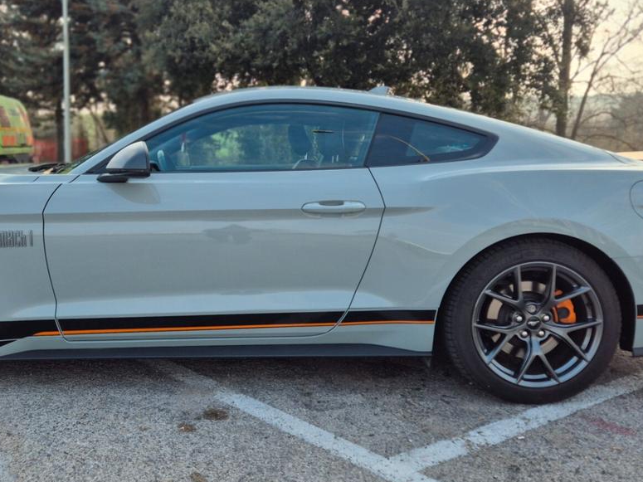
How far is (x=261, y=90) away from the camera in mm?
3270

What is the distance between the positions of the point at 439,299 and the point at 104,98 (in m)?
24.7

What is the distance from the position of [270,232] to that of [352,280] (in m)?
0.43

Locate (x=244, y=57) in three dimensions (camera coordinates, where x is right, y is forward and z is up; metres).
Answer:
(-1.54, 13.33, 3.65)

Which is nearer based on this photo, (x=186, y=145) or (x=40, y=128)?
(x=186, y=145)

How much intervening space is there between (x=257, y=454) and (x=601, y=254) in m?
1.80

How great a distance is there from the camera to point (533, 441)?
288 cm

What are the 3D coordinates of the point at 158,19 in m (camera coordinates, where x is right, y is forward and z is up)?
(-3.95, 15.95, 5.37)

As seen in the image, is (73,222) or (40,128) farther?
(40,128)

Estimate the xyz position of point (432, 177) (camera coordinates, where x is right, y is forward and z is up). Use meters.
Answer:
(0.50, 3.17, 0.29)

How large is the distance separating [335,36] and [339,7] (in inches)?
29.3

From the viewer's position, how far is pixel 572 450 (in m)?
2.82

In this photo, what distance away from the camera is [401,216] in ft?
10.2

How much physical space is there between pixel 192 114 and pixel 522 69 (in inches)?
471

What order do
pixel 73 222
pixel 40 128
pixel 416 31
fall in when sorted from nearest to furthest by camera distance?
pixel 73 222, pixel 416 31, pixel 40 128

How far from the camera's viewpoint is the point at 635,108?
73.0 ft

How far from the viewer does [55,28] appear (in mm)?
23821

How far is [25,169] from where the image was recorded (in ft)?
11.8

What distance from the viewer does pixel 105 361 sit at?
11.7 feet

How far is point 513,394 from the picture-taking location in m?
3.22

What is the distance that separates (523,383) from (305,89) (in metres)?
1.73

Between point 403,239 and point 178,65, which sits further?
point 178,65

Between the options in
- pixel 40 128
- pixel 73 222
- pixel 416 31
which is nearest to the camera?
pixel 73 222
